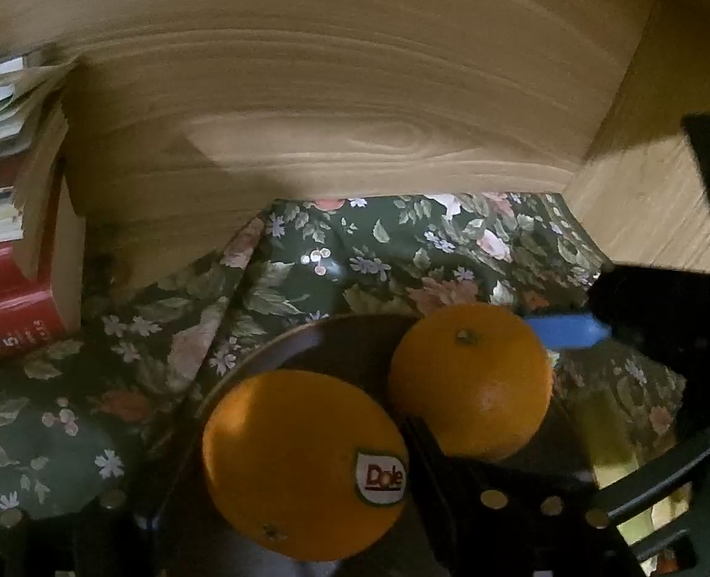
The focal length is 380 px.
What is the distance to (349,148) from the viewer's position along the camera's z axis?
0.863 feet

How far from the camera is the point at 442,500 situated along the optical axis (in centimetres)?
7.5

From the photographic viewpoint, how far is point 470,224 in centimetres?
31.2

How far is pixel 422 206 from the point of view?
11.68 inches

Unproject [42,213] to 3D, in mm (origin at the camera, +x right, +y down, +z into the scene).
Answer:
(-140, -40, 125)

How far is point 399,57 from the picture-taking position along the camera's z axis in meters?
0.221

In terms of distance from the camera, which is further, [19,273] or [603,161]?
[603,161]

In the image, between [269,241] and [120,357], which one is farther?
[269,241]

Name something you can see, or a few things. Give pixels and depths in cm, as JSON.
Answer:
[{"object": "dark floral cloth", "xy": [62, 399], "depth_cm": 10.4}, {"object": "Dole sticker", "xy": [381, 478], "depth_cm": 9.0}, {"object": "smaller orange", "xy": [471, 381], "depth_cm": 12.6}, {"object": "yellowish fruit", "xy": [611, 442], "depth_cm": 15.2}, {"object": "wooden wall", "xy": [306, 87], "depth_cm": 21.3}]

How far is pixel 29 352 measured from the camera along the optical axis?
11.4 cm

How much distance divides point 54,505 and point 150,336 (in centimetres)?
9.2

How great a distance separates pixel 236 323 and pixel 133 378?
0.063 metres

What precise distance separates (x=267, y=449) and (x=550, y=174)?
435 mm

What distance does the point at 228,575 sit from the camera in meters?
0.097

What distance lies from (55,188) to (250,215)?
0.137 m

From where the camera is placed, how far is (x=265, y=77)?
0.196 m

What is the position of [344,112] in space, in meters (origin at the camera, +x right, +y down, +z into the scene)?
(-0.004, -0.121, 0.238)

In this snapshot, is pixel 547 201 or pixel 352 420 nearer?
pixel 352 420
